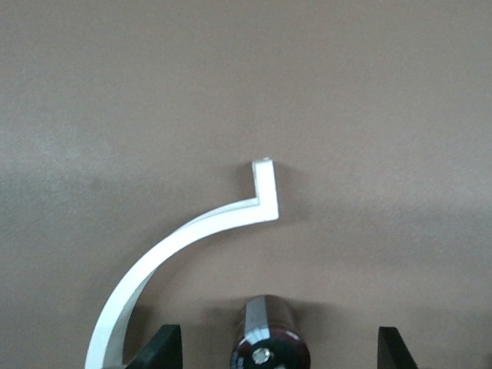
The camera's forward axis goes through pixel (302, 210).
Q1. From the gripper's fingertips, what is the position of the white curved bracket, in inches? Axes: x forward, y left, z up.
A1. [-0.6, 2.8, 0.2]

Q2. What are the camera-frame x, y, z coordinates of the capacitor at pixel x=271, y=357, in inches? The axes are x forward, y left, z up.
A2. [5.3, 0.5, -2.1]

